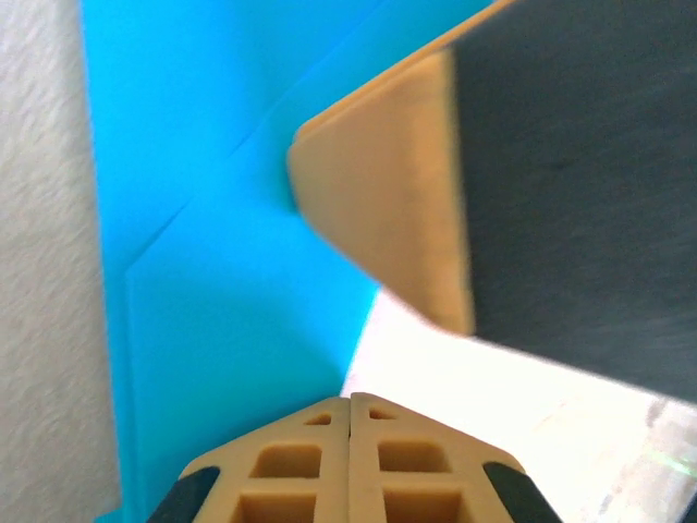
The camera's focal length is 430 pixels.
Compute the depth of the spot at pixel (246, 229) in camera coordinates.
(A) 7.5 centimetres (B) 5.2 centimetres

A

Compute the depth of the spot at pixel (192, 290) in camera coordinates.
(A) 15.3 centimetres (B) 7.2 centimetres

B

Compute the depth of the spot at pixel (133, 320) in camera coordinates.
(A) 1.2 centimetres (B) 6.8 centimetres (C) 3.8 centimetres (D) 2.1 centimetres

B

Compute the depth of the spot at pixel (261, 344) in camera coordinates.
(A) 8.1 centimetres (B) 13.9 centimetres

A

